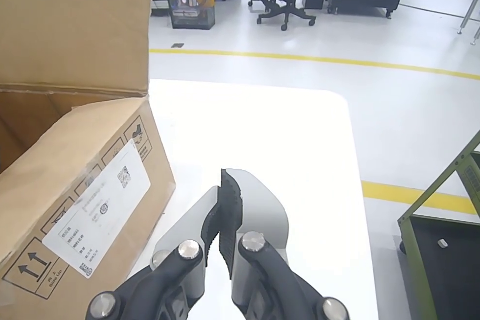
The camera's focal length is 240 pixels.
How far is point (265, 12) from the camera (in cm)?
272.3
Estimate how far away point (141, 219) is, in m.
0.301
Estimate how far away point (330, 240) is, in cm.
31.2
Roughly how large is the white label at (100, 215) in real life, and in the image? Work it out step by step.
Real size ≈ 12.7 cm
Endpoints: (64, 260), (143, 165)
Apparent size = √((143 - 64)² + (260 - 165)²) = 124 px
